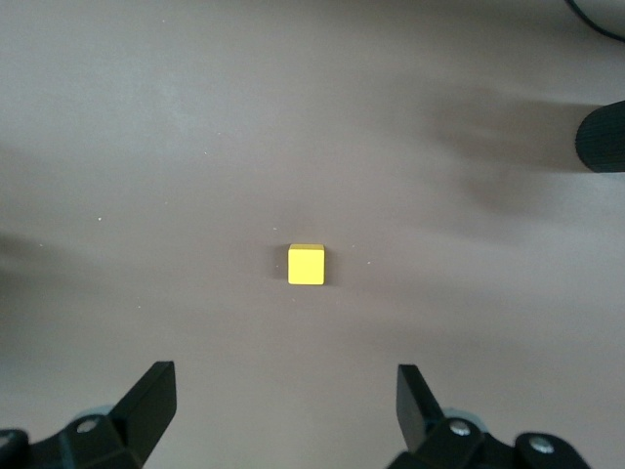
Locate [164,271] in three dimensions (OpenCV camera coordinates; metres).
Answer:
(-0.232, 0.054, 0.582)

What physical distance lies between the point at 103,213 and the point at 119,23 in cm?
27.3

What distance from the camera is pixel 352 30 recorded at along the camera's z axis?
0.528 meters

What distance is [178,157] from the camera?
1.824 feet

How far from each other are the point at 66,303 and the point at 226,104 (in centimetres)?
39.9

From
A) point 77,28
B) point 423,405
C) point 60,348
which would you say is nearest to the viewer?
point 423,405

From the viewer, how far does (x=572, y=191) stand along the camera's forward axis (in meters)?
0.558

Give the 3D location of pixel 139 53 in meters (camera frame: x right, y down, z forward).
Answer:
(-0.251, -0.261, 0.535)

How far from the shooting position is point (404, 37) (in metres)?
0.528

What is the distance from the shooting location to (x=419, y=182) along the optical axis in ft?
1.831

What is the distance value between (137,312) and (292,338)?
0.814 ft

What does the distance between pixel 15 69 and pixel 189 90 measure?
25.3cm

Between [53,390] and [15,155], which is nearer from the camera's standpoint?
[15,155]

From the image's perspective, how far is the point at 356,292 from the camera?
1.915 feet

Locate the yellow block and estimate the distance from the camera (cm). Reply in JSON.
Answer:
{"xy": [305, 265], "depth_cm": 52.6}

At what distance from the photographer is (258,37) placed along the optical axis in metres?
0.530

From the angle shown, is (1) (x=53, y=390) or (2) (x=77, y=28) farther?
(1) (x=53, y=390)

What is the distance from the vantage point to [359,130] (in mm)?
548
